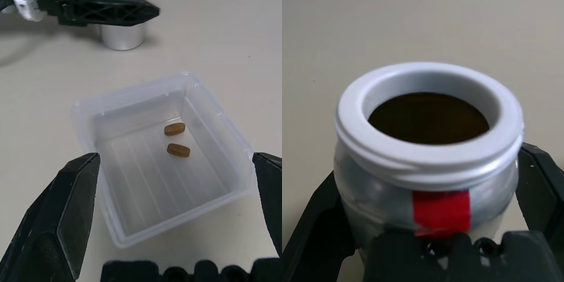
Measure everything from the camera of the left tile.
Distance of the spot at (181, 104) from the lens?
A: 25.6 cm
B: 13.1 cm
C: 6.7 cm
A
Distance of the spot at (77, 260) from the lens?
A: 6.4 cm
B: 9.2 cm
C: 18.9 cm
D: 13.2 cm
B
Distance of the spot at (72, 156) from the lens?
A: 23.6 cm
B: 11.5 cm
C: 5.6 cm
A
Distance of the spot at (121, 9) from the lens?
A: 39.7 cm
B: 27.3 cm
B
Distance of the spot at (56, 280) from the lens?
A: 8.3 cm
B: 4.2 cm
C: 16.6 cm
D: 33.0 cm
A
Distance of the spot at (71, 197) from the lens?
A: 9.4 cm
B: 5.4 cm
A
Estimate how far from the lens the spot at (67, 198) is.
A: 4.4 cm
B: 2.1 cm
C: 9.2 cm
C
